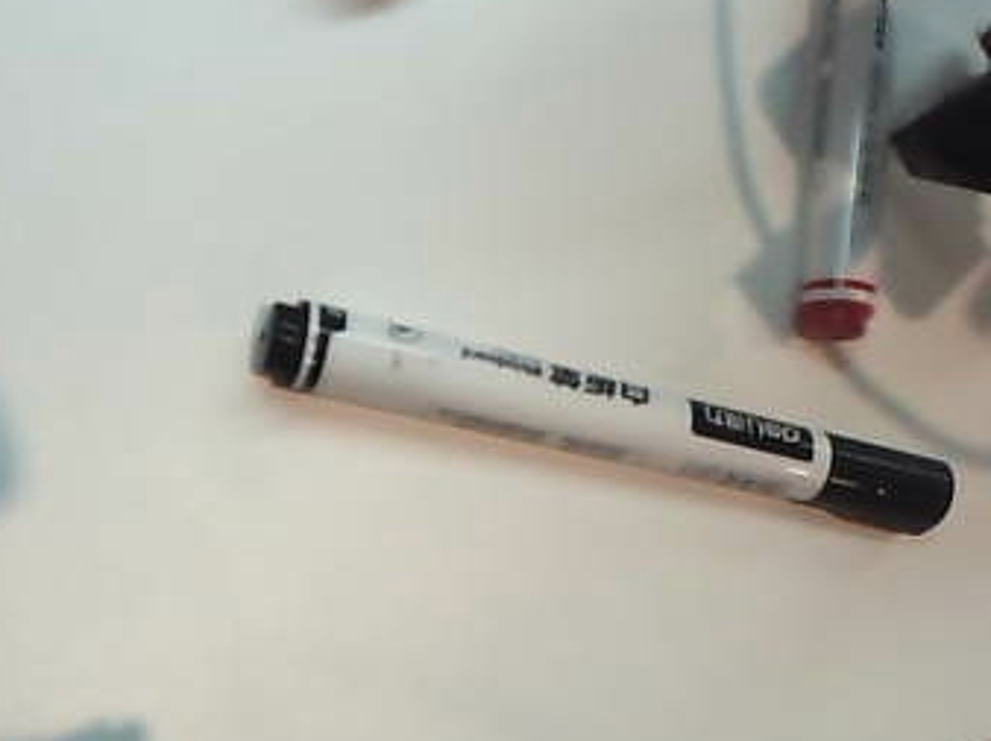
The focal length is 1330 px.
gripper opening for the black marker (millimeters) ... 15
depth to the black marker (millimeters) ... 229
